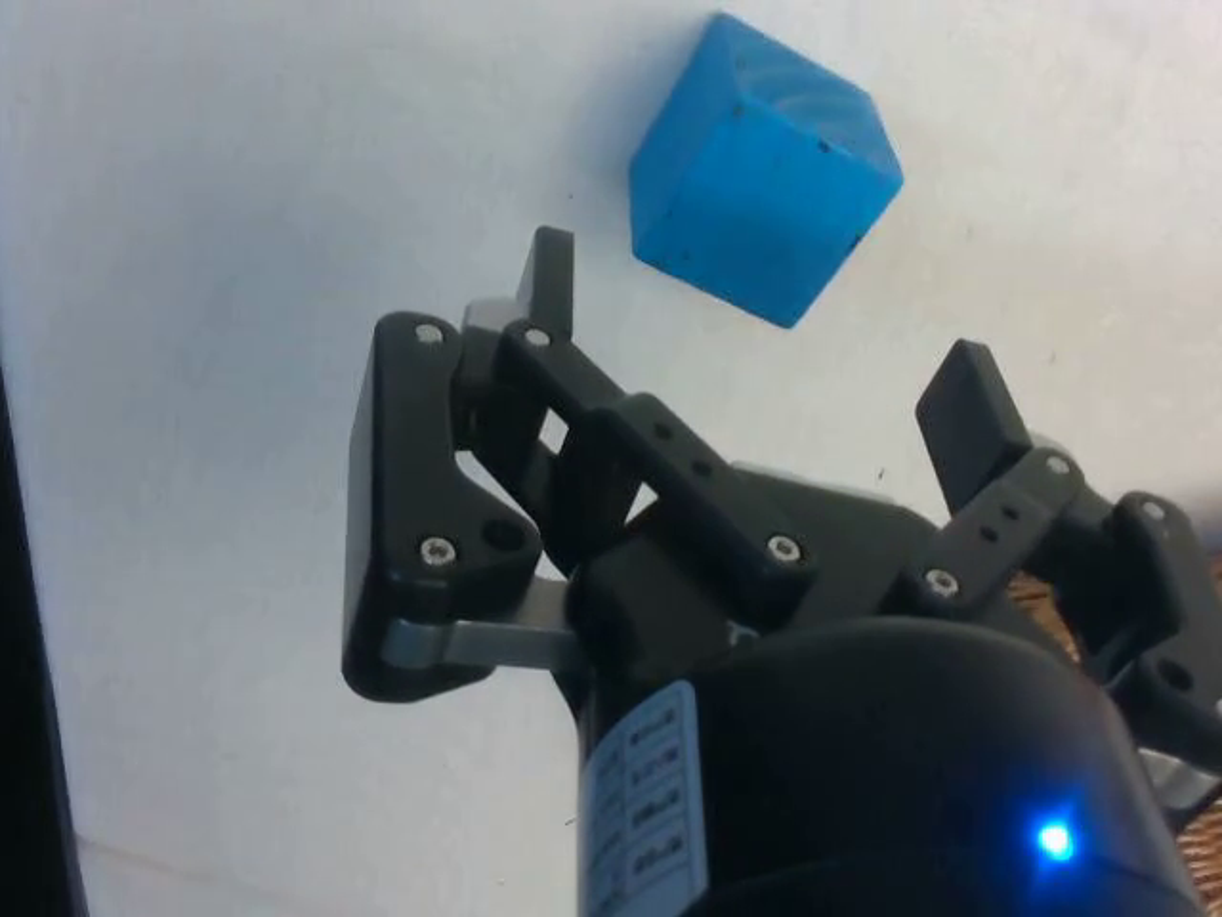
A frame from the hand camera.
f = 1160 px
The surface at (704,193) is 5 centimeters above the work surface.
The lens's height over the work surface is 30 centimeters.
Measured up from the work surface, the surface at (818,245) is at 5 centimeters.
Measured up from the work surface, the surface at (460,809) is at 0 centimeters.
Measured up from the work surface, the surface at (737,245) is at 5 centimeters.
